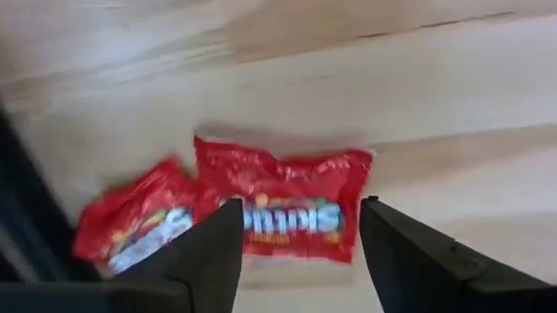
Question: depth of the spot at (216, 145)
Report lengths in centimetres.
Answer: 15.2

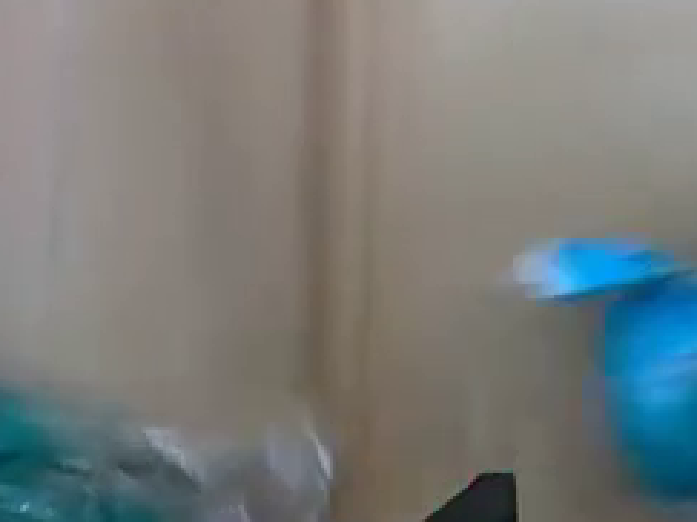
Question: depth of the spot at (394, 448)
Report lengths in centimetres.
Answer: 11.8

